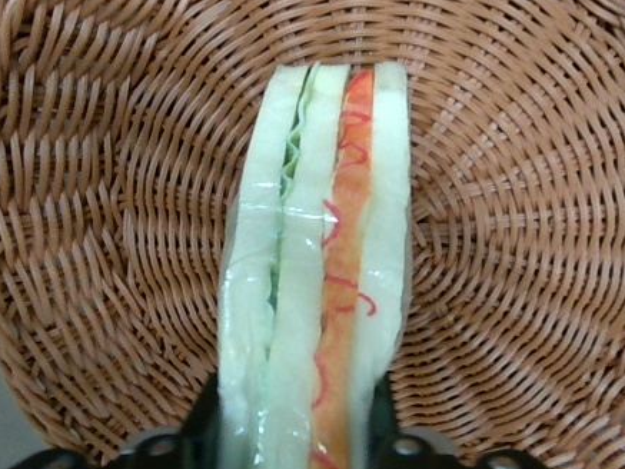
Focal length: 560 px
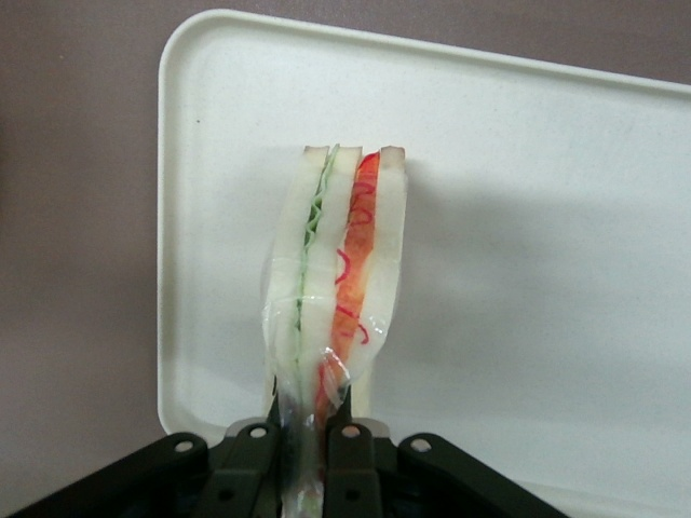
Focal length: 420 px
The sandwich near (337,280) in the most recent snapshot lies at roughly 5.9 inches from the camera.
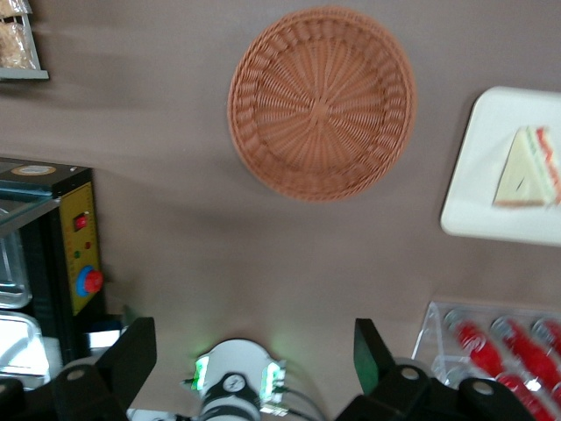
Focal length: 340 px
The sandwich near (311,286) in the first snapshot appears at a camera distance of 5.8 inches.
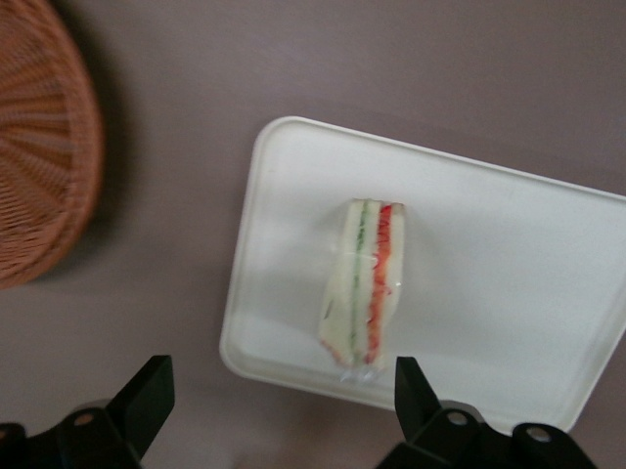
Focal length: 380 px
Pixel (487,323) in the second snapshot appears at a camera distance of 9.6 inches.
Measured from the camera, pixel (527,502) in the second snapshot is 3.5 inches away.
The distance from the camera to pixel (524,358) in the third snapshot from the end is 9.8 inches.
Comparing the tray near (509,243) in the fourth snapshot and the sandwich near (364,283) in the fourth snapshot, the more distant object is the tray.
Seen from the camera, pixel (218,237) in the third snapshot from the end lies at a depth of 9.4 inches.
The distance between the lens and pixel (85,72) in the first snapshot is 8.1 inches.
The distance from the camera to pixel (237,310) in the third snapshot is 29.1 inches.
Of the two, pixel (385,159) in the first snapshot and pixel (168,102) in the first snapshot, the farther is pixel (168,102) in the first snapshot.
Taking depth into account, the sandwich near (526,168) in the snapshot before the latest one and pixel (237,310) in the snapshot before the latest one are 24.7 inches apart.
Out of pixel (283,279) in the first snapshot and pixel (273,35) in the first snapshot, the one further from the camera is pixel (273,35) in the first snapshot.
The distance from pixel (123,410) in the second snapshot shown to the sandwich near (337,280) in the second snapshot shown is 9.0 inches.
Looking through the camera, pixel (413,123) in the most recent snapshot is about 12.9 inches away.
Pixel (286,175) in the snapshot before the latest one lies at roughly 23.5 inches from the camera.
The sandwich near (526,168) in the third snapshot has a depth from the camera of 24.1 inches.
